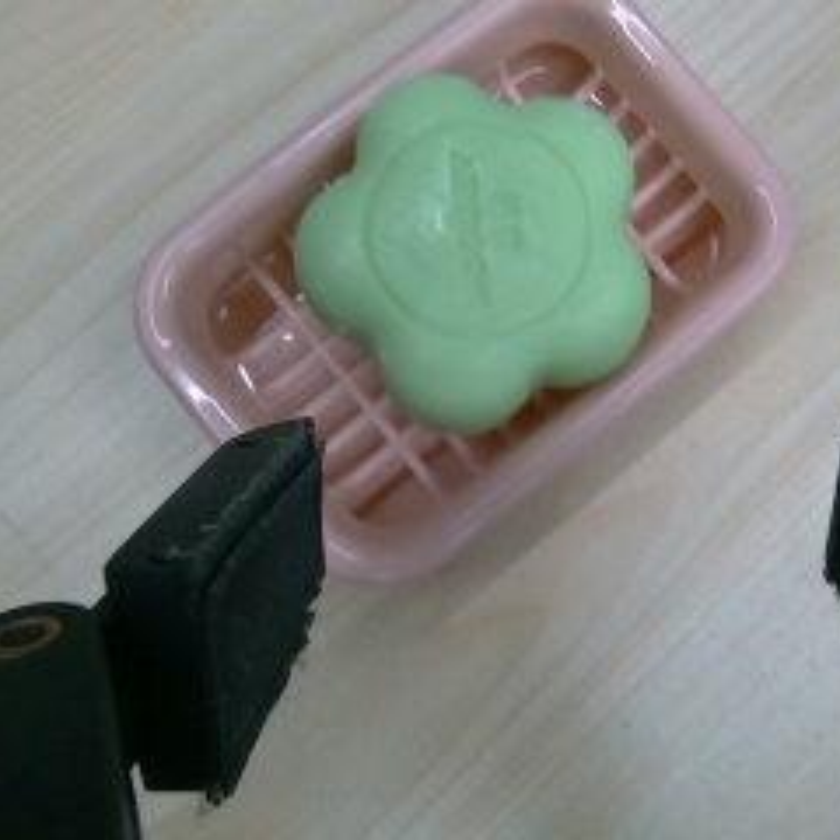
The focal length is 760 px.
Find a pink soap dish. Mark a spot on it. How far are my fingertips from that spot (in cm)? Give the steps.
Where the fingertips would meet: at (580, 463), depth ≈ 11.2 cm
Pink soap dish: at (257, 369), depth ≈ 16.1 cm
Ahead = object depth - fingertip depth = 16.1 - 11.2 = 4.9 cm
Right of the fingertips ≈ -6.4 cm
Down from the fingertips ≈ -1.7 cm
Distance = √(ahead² + right² + down²) = √(4.9² + (-6.4)² + (-1.7)²) = 8.2 cm
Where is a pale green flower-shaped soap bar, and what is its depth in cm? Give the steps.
Location: (467, 257)
Edges: (364, 123), (612, 370)
Span in pixels = √((612 - 364)² + (370 - 123)²) = 350 px
Physical span ≈ 6.4 cm
Distance = focal length × physical span / span in pixels = 760 × 6.4 / 350 = 13.9 cm
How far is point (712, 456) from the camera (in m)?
0.181
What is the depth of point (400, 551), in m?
0.145
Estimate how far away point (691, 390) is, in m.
0.182
